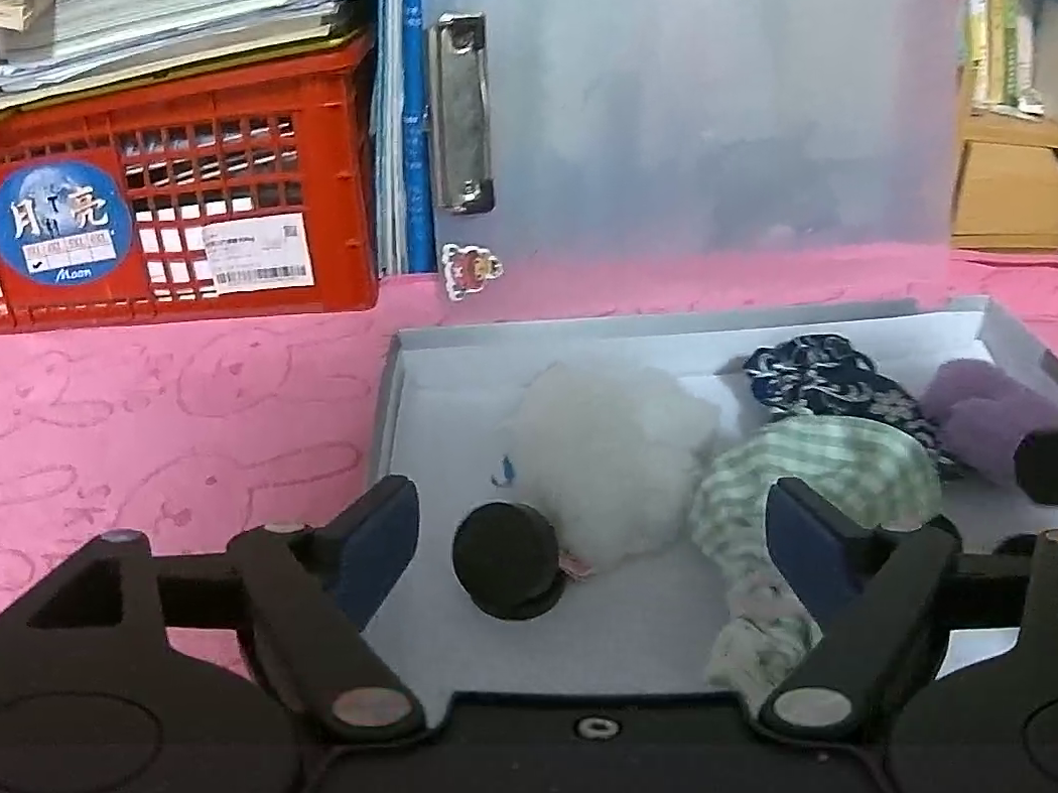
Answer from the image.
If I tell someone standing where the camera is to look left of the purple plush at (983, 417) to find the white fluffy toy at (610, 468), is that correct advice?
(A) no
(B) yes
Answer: (B)
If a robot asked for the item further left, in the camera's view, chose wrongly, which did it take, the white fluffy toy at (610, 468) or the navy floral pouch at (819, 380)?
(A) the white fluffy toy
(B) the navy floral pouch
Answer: (B)
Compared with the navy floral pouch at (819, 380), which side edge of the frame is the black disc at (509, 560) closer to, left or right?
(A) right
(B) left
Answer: (B)
